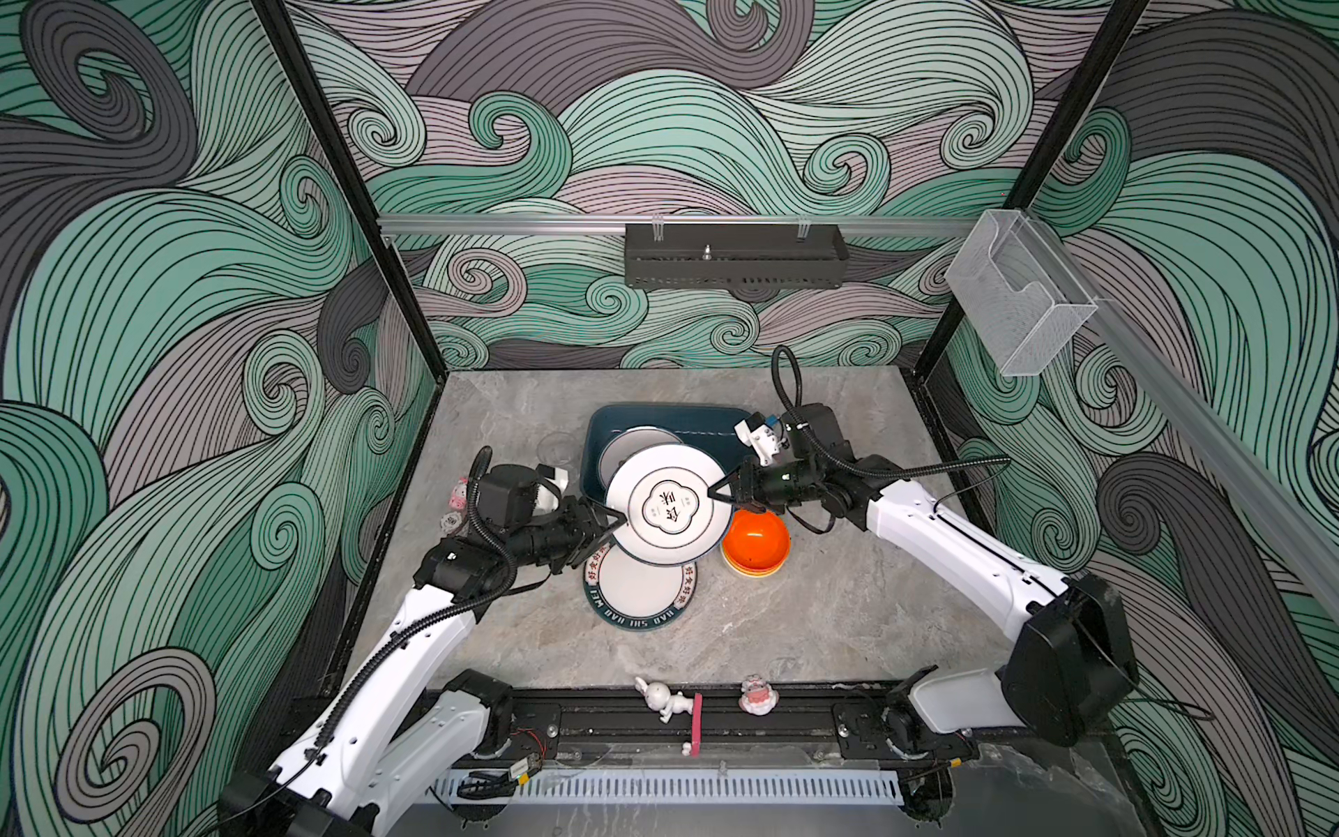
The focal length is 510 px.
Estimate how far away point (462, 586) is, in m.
0.51
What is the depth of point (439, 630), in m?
0.48
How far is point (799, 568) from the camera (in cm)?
92.4
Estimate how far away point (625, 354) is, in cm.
126.0
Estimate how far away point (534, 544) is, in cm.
62.5
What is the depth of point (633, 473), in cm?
81.3
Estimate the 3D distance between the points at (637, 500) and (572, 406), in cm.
44.7
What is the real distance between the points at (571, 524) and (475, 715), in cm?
25.0
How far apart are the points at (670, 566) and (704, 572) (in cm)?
21.3
